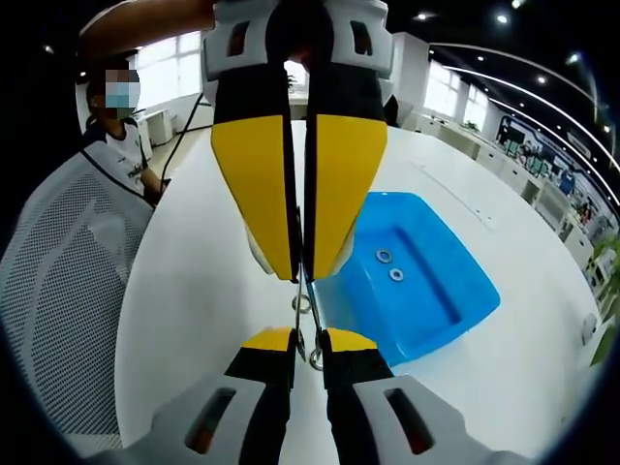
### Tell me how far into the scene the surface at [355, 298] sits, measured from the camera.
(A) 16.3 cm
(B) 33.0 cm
(A)

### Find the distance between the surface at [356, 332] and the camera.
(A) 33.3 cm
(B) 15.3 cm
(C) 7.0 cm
(B)

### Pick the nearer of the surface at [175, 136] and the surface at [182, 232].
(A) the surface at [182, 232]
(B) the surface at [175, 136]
(A)

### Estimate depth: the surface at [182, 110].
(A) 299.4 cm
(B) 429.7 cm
(A)

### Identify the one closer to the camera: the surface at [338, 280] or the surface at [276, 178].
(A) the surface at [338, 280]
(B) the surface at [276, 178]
(B)

